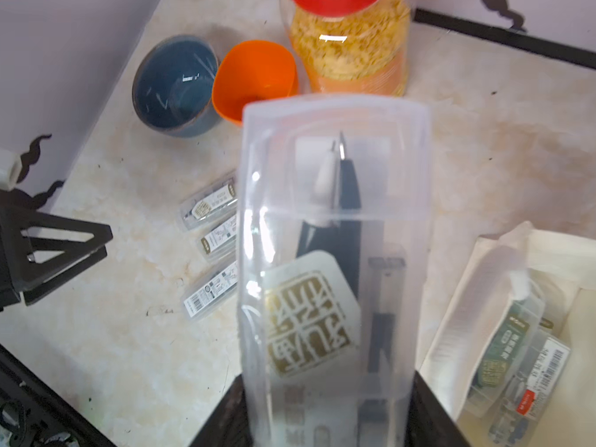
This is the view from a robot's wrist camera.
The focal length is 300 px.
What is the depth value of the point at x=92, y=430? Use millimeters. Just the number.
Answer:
457
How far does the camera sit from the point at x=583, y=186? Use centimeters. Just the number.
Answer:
32.1
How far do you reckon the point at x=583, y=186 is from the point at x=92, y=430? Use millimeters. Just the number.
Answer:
718
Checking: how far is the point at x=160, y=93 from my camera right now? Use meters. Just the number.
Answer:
0.482
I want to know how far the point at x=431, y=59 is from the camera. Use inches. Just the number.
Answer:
15.8
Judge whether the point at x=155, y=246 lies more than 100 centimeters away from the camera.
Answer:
no
